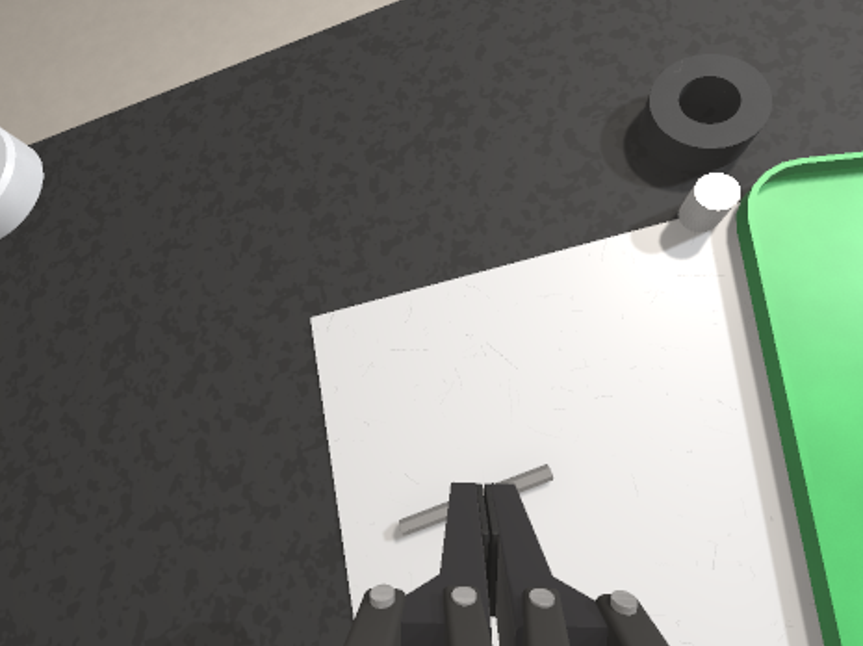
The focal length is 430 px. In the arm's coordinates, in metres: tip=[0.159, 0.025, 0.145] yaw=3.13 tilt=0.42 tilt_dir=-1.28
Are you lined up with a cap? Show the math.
Cap: pixel (709, 203)
Where the gripper would land: (492, 500)
Offset right in the picture ≈ 0.110 m
Offset up in the picture ≈ 0.148 m
Picture right, in the arm's axes = (cos(yaw), sin(yaw)) = (cos(3.13), sin(3.13)) = (-1.000, 0.012)
Picture up, in the arm's axes = (-sin(yaw), cos(yaw)) = (-0.012, -1.000)
Move = offset right × picture right + offset up × picture up = 0.110 × (-1.000, 0.012) + 0.148 × (-0.012, -1.000) = (-0.112, -0.147) m
Goal = tip + move = (0.159, 0.025) + (-0.112, -0.147) = (0.047, -0.122) m
Distance to move = √((-0.112)² + (-0.147)²) = 0.185 m
Lined up (within 0.02 m)? 0.185 ≥ 0.02, so no
